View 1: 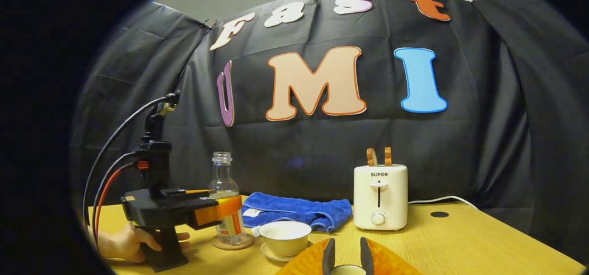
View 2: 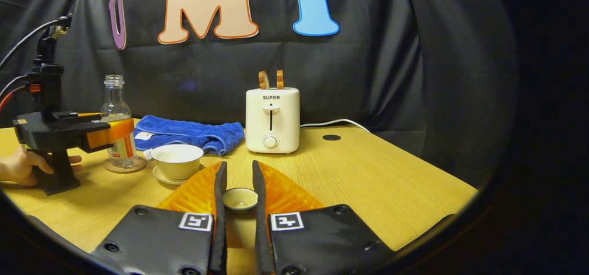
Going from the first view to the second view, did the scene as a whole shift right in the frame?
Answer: no
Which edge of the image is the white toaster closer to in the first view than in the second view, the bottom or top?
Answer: bottom
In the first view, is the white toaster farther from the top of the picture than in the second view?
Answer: yes
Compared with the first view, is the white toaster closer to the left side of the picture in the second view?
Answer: yes
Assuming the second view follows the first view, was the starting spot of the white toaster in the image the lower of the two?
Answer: yes
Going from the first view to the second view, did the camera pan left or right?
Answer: right
